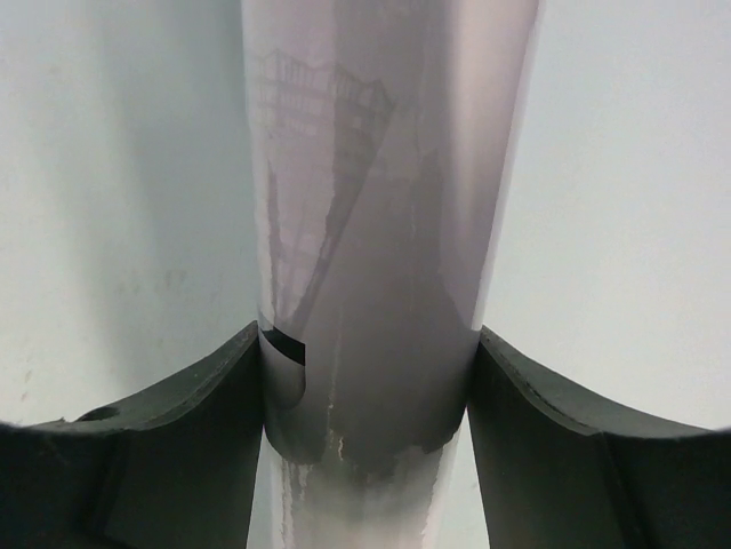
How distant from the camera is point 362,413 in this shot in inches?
4.16

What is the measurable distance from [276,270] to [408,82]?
0.156 feet

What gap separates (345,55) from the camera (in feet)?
0.247

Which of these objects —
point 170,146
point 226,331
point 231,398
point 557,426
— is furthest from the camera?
point 226,331

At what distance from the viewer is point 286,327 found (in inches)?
4.08

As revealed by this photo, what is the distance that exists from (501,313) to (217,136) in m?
0.139

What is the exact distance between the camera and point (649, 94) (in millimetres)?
173

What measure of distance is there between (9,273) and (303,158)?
0.175 metres

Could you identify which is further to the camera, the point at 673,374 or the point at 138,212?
the point at 673,374

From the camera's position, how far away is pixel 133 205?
18.1cm

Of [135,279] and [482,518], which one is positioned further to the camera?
[482,518]

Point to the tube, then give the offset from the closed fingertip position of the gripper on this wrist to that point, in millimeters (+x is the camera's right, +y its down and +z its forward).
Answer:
(377, 206), offset (3, -30, -65)

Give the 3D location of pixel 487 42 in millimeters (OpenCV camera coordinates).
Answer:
(21, -42, 79)

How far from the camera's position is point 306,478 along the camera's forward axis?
121 mm

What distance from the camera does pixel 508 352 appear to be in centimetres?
11.1

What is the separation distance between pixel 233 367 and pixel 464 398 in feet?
0.203

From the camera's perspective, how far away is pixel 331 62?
76 mm

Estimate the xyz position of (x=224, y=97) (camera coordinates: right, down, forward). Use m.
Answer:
(-0.056, -0.069, 0.170)
